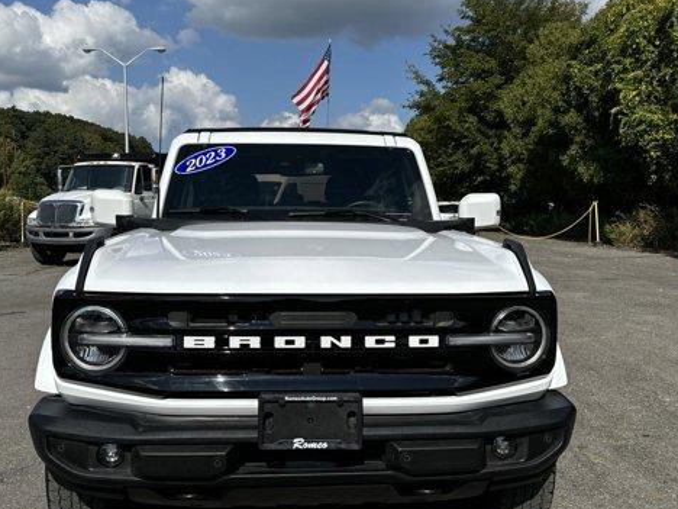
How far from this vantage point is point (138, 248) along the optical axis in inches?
122

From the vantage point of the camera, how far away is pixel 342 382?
8.55 feet

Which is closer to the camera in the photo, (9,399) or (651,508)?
(651,508)

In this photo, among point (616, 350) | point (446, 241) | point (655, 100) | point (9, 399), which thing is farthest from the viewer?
point (655, 100)

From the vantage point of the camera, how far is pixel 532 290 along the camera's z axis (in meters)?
2.75

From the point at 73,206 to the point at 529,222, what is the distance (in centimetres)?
1859

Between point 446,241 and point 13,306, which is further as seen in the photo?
point 13,306

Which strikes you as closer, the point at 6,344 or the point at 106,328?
the point at 106,328

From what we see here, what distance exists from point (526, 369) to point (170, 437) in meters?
1.25

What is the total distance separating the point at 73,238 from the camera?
580 inches

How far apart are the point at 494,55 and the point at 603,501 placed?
33031 millimetres

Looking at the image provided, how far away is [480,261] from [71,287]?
4.94 feet

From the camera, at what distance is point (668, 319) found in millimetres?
8626

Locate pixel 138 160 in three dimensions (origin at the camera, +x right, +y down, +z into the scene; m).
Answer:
(-4.31, -2.02, 16.41)

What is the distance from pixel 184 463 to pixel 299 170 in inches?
87.7

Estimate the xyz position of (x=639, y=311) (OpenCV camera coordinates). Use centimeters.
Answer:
(357, 67, 923)

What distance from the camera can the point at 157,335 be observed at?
8.52ft

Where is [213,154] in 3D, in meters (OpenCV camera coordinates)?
(-0.72, -0.57, 4.39)

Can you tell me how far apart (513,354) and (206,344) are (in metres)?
1.09

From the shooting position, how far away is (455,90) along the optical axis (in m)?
34.8

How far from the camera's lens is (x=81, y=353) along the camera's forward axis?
2.63 m

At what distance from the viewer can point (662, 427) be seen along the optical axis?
4.79 metres

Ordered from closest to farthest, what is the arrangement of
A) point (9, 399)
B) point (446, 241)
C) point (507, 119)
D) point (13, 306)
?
point (446, 241), point (9, 399), point (13, 306), point (507, 119)
